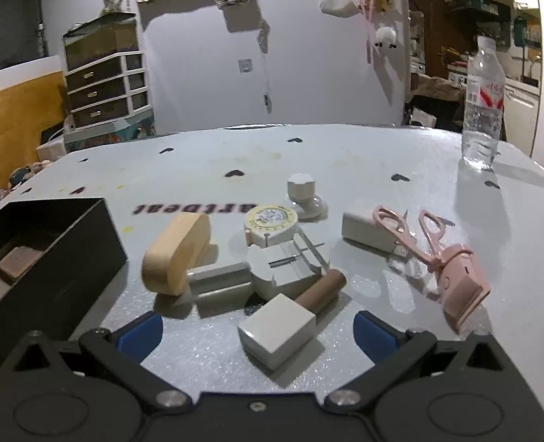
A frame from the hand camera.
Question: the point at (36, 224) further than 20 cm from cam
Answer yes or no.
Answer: yes

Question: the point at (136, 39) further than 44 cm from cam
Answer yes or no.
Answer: yes

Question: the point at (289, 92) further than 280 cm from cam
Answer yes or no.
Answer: no

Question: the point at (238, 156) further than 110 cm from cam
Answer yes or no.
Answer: no

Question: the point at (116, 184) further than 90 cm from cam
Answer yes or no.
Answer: no

